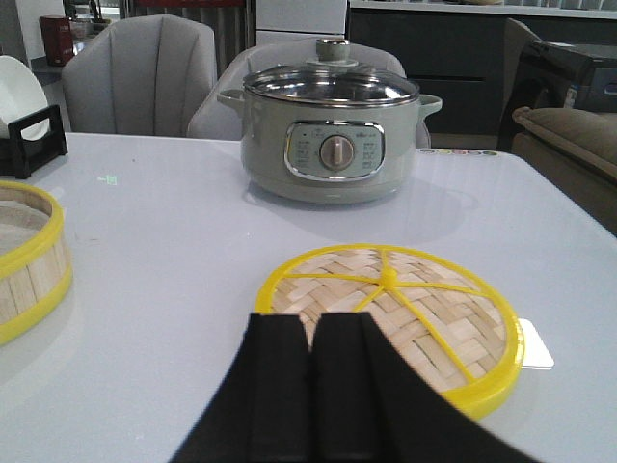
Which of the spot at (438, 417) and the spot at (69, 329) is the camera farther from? spot at (69, 329)
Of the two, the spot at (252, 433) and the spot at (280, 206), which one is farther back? spot at (280, 206)
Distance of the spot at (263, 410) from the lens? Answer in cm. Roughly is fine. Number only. 8
